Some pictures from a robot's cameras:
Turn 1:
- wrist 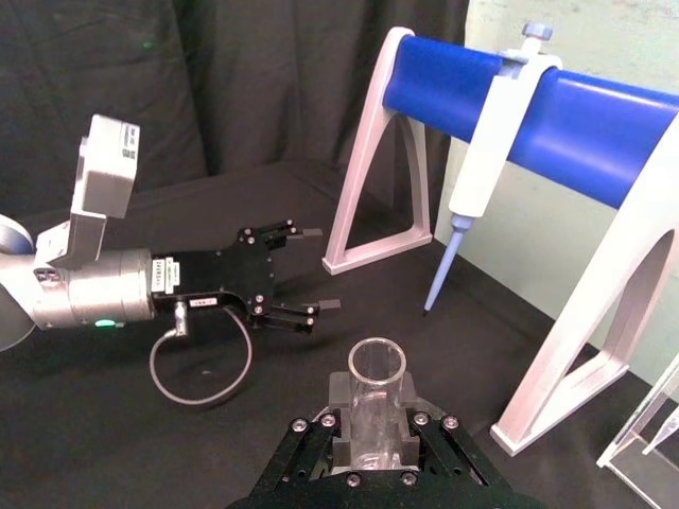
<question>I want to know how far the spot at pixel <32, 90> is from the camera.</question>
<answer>The spot at pixel <32, 90> sits about 55.5 cm away.</answer>
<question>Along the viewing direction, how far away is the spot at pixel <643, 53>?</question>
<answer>Depth: 56.6 cm.</answer>
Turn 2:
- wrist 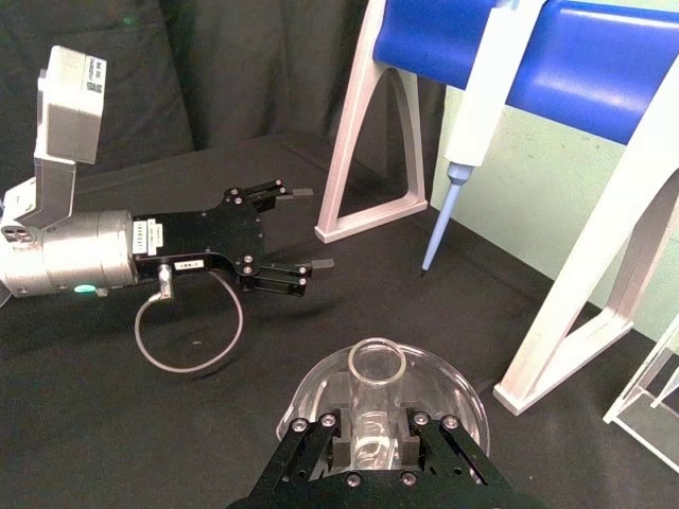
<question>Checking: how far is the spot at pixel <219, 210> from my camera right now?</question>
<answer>I'd estimate 33.8 cm.</answer>
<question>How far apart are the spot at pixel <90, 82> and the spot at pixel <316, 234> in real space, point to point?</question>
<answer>About 34.2 cm.</answer>
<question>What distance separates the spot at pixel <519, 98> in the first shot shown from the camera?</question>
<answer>Somewhere near 28.9 cm.</answer>
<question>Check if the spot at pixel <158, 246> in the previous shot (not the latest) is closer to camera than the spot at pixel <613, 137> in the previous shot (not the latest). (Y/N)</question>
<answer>N.</answer>
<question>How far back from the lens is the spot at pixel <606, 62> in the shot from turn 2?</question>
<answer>It's 24.8 cm away.</answer>
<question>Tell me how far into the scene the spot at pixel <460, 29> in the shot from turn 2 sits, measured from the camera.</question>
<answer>Maybe 32.6 cm.</answer>
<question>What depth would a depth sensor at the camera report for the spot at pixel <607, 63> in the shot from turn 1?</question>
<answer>It's roughly 60.5 cm from the lens.</answer>
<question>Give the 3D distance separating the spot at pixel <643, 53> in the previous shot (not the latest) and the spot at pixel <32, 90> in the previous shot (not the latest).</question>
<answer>Just about 82.9 cm.</answer>
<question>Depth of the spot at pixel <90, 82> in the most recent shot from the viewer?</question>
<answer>Its depth is about 19.9 cm.</answer>
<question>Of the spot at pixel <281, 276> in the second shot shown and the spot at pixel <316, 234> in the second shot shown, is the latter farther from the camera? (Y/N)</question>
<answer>Y.</answer>
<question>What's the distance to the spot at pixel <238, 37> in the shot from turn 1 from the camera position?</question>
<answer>About 65.6 cm from the camera.</answer>
